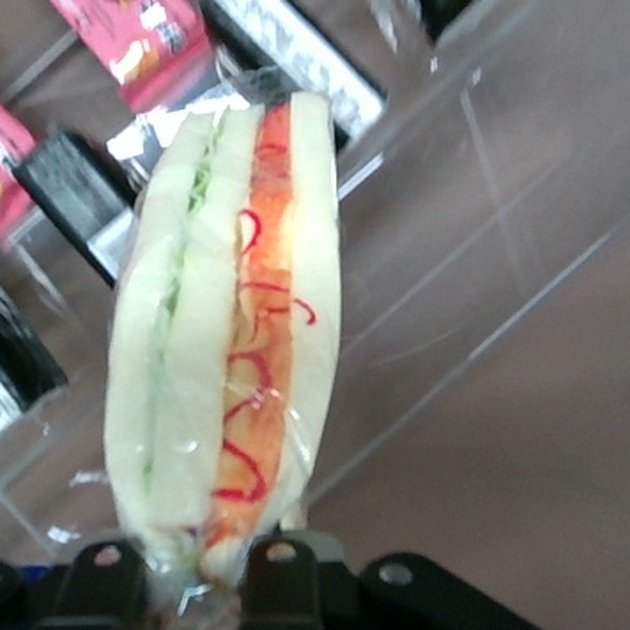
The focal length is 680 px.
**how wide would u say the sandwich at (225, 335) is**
It's about 4.3 centimetres across.

